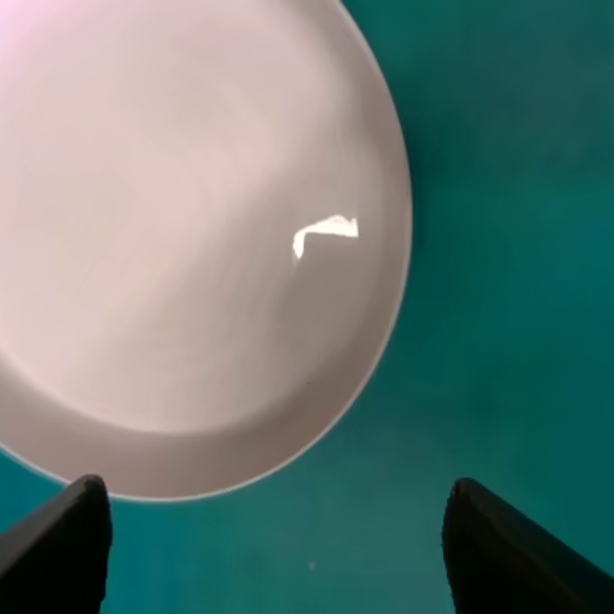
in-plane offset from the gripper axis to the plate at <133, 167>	4.6 cm left, 3.7 cm up
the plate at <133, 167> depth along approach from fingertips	10.9 cm
